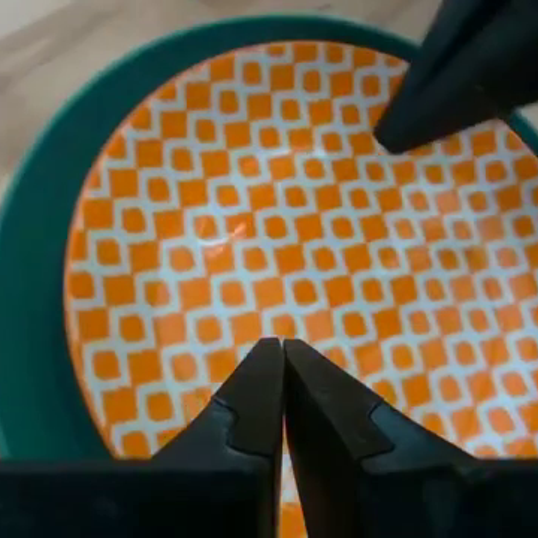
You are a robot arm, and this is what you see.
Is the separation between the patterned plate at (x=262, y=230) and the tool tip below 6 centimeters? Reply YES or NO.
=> NO.
